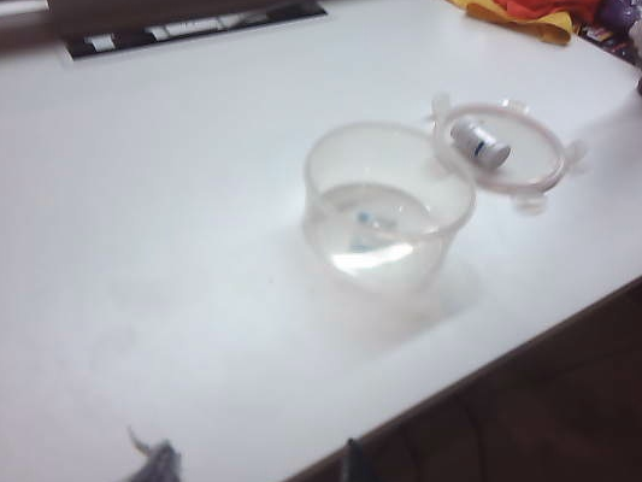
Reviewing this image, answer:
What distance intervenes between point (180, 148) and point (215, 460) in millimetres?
337

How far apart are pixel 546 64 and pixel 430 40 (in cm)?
17.1

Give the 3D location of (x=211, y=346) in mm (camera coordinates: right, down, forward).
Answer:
(-87, 83, 430)

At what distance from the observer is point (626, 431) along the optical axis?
1.278 meters

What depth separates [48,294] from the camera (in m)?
0.443

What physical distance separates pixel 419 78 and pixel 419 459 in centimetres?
80.3

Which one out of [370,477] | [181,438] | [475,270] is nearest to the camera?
[370,477]

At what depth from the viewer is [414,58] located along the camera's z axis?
0.773m

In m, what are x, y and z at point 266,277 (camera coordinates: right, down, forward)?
(-0.048, 0.033, 0.483)

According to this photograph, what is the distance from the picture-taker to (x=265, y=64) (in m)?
0.715

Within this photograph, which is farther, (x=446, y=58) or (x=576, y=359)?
(x=576, y=359)

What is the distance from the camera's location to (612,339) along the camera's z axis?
4.756 feet

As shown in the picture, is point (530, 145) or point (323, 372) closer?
point (323, 372)

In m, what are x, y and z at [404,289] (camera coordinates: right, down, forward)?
(0.075, 0.044, 0.492)

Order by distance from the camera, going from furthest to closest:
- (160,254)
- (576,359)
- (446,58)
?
(576,359) > (446,58) > (160,254)

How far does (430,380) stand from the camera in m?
0.434

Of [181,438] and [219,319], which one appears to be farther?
[219,319]

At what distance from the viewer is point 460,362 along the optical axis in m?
0.449

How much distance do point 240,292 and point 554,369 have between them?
44.64 inches

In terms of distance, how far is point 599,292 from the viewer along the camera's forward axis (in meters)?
0.520

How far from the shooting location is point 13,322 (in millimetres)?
423

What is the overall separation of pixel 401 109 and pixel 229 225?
0.294 meters

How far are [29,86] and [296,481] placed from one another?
0.527 metres
